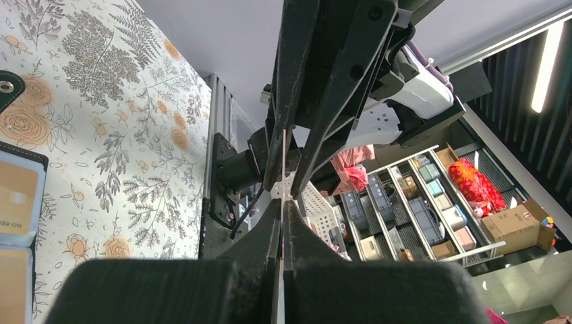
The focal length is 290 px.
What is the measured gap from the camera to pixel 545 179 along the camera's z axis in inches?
144.57

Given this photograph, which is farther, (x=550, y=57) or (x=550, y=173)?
(x=550, y=173)

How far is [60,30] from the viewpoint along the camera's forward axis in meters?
0.331

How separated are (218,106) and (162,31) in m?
0.190

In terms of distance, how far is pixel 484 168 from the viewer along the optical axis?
13.496 feet

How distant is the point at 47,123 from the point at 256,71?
1.708 ft

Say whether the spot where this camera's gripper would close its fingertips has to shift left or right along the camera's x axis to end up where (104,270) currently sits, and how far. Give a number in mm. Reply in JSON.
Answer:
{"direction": "left", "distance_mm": 18}

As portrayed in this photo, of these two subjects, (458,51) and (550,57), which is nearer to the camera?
(458,51)

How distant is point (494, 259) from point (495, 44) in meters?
3.580

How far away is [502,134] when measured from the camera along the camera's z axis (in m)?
4.146

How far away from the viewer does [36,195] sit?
22.4 cm

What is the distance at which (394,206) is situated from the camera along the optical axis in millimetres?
4297

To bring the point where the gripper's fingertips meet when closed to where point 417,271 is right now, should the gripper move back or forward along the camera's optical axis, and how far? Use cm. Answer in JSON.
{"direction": "back", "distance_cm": 11.7}

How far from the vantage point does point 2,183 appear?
0.207 metres

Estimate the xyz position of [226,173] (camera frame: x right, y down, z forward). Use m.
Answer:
(-0.106, 0.015, 0.504)

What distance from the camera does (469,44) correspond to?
2.533ft

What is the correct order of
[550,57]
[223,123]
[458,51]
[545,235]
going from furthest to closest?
[545,235] > [550,57] > [458,51] > [223,123]

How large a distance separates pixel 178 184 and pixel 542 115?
4331 millimetres

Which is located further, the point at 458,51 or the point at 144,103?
the point at 458,51

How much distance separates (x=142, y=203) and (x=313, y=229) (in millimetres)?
631

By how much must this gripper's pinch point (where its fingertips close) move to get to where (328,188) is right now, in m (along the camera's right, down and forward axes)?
(0.120, 0.050, 0.694)

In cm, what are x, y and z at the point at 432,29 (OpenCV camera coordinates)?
(36.5, -34.1, 72.1)

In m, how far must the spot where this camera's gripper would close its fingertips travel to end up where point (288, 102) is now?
0.057

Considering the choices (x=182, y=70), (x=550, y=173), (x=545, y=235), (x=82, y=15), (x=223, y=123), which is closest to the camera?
(x=82, y=15)

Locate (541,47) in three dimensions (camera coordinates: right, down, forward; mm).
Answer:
(2650, -1222, 2991)

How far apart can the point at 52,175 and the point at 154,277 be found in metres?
0.295

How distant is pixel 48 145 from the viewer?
0.262 meters
